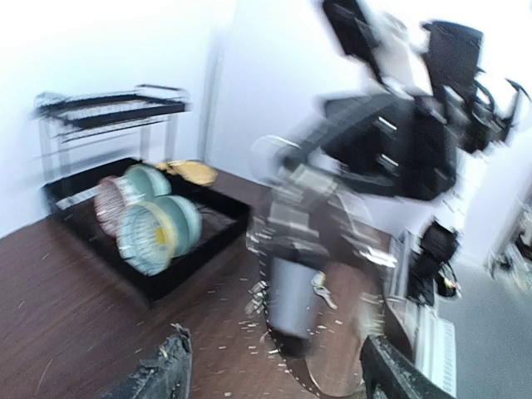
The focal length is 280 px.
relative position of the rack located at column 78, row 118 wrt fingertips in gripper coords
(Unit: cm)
left 30 cm, up 7 cm and forward 29 cm
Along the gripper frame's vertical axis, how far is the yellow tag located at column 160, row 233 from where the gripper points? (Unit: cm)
down 12 cm
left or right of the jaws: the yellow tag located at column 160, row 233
left
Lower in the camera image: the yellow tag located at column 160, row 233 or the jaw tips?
the jaw tips
